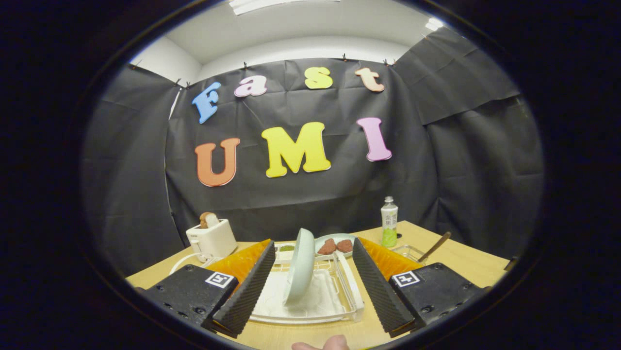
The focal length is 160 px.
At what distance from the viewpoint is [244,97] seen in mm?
767

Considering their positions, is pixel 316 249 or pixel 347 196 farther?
pixel 347 196

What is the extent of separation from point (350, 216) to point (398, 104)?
0.909 meters

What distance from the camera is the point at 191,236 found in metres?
0.399

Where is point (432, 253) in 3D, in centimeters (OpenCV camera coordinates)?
(37.3, 27.2, 32.7)

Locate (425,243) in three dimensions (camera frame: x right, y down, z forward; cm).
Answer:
(40.2, 26.8, 41.4)

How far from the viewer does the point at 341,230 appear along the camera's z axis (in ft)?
2.593

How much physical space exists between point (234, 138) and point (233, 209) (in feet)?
1.452

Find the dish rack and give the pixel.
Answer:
[351,299]

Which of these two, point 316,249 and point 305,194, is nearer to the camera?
point 316,249

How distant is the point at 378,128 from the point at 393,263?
0.914 metres

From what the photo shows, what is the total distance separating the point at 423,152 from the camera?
32.60 inches

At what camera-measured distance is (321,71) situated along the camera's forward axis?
2.658ft

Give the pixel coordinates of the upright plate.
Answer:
(299,266)

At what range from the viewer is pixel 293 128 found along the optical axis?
0.795m

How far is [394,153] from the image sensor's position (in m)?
0.834

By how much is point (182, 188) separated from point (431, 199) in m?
1.607

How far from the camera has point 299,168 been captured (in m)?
0.789

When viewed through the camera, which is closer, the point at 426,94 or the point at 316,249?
the point at 316,249
